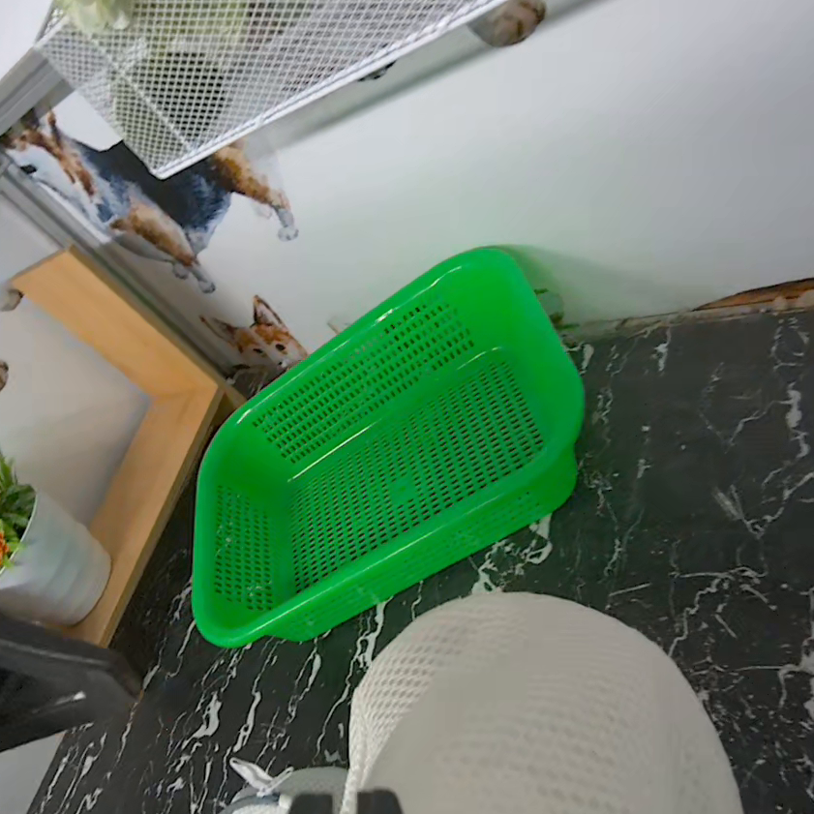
The actual length of the green basket is close to 381 mm.
